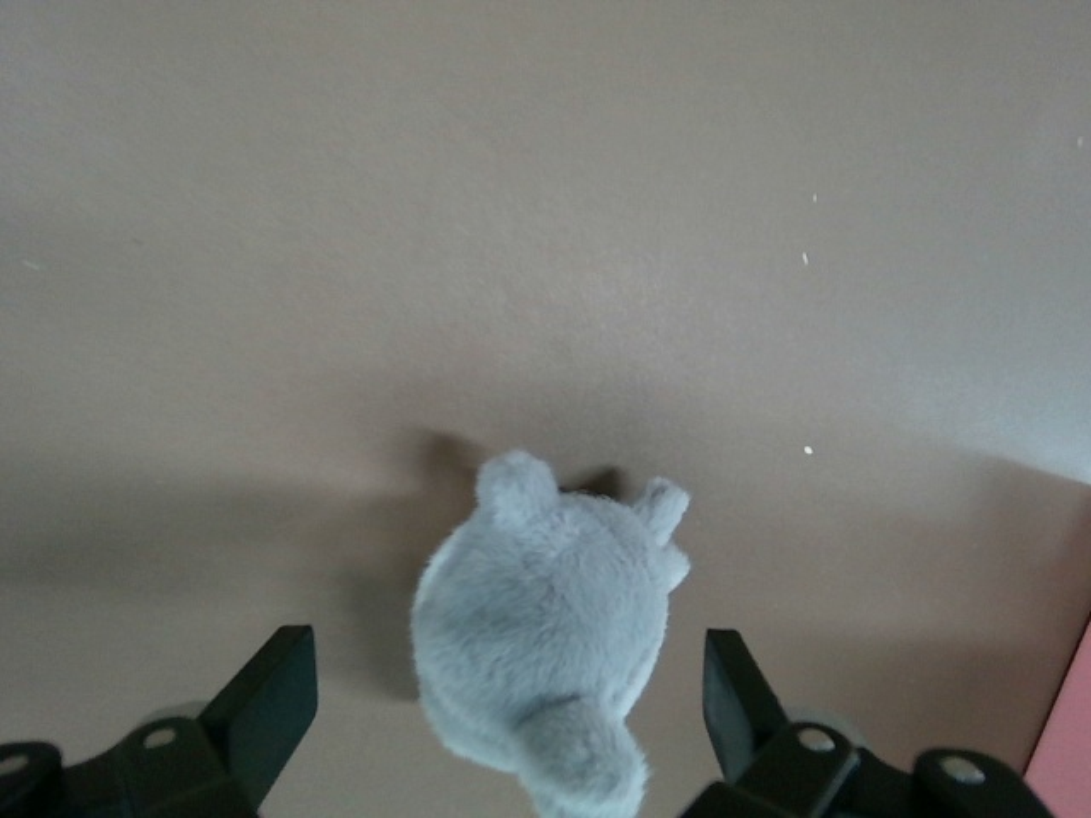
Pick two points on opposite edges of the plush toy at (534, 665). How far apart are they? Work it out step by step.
Actual size ~ 7.8 cm
Opposite edges: (513, 773), (569, 495)
Size in the image = sqrt((569 - 513)**2 + (773 - 495)**2) = 284 px
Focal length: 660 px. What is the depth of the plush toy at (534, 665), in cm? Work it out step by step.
Depth = focal length * actual size / size in the image = 660 * 7.8 / 284 = 18.1 cm
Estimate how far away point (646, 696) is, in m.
0.29
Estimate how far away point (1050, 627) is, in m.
0.41
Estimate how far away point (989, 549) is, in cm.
36.7
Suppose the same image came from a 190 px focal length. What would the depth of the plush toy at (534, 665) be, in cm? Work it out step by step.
Depth = focal length * actual size / size in the image = 190 * 7.8 / 284 = 5.2 cm
